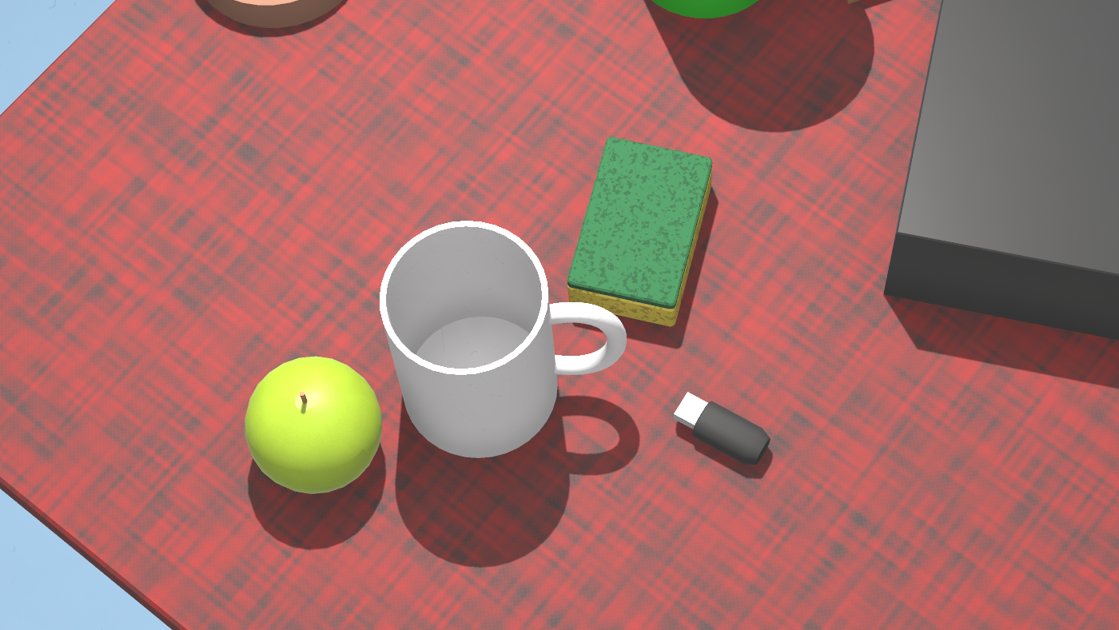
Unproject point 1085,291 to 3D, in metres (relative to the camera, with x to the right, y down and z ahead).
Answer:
(0.264, -0.012, 1.176)

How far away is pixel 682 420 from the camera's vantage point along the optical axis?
3.927ft

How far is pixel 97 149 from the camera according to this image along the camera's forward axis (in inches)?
50.71

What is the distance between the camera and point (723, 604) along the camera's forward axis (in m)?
1.168

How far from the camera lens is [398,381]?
122.5cm

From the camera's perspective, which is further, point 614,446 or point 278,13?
point 278,13

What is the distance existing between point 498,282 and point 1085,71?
319 millimetres

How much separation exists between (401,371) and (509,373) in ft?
0.192

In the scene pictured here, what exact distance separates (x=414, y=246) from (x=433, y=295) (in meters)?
0.063

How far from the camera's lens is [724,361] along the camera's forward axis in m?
1.222

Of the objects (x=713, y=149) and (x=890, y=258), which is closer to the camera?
(x=890, y=258)

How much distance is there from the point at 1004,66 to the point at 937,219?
3.74 inches

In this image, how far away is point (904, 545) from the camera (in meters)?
1.177

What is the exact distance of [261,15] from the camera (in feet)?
4.278

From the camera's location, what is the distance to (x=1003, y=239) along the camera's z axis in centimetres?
116.2

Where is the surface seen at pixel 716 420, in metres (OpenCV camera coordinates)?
(0.080, 0.054, 1.190)

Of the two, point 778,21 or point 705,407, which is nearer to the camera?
point 705,407
